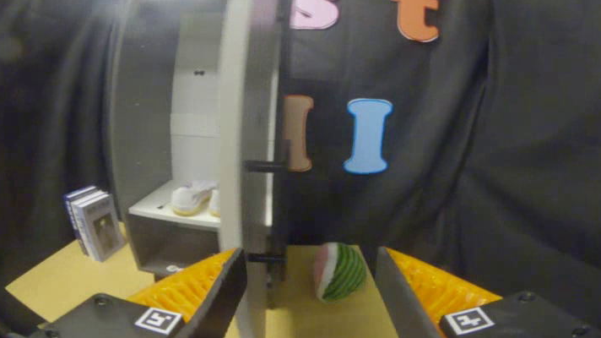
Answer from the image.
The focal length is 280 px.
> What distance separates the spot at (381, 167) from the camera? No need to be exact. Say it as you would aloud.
Thirty-nine inches.
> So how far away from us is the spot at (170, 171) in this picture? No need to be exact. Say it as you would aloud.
Thirty-two inches.
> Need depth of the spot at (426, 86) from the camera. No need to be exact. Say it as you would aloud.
Thirty-four inches.
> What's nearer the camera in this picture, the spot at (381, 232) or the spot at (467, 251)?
The spot at (467, 251).
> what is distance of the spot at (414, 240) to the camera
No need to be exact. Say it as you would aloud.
Forty-four inches.
